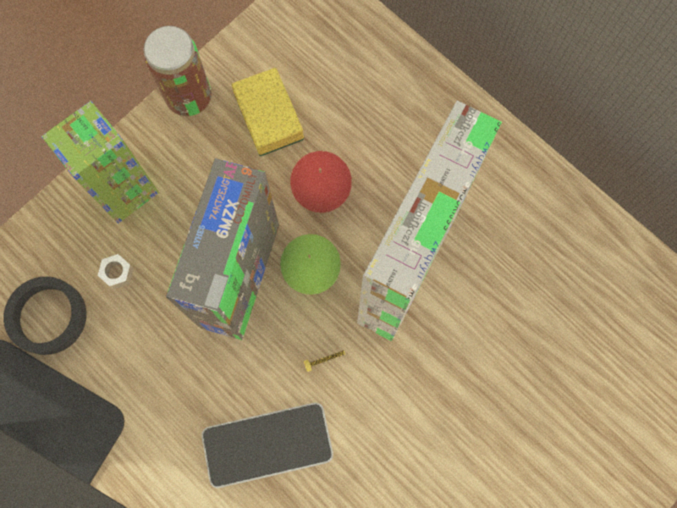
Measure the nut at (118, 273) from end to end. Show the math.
True span ≈ 4.9 cm
Edge pixels: (102, 260), (129, 283)
Span in the image = √((129 − 102)² + (283 − 260)²) = 35 px
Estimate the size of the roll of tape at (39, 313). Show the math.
True span ≈ 10.5 cm
Edge pixels: (9, 298), (81, 333)
Span in the image = √((81 − 9)² + (333 − 298)²) = 80 px
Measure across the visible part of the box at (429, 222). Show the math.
True span ≈ 5.3 cm
Edge pixels: (400, 207), (447, 232)
Span in the image = √((447 − 400)² + (232 − 207)²) = 53 px
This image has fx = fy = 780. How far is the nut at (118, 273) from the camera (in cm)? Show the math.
Depth = focal length × true span ÷ span in the image = 780 × 4.9 ÷ 35 = 109.2 cm
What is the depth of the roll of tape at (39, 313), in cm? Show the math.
Depth = focal length × true span ÷ span in the image = 780 × 10.5 ÷ 80 = 102.4 cm
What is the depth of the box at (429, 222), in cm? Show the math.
Depth = focal length × true span ÷ span in the image = 780 × 5.3 ÷ 53 = 78.0 cm
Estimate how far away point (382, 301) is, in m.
0.827
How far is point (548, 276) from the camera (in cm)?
105.1
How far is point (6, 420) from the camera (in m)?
0.996
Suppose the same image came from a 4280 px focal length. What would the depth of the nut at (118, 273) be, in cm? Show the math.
Depth = focal length × true span ÷ span in the image = 4280 × 4.9 ÷ 35 = 599.2 cm
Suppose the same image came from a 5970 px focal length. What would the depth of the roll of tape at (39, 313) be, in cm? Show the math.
Depth = focal length × true span ÷ span in the image = 5970 × 10.5 ÷ 80 = 783.6 cm
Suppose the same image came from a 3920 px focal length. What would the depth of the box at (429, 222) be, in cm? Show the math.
Depth = focal length × true span ÷ span in the image = 3920 × 5.3 ÷ 53 = 392.0 cm
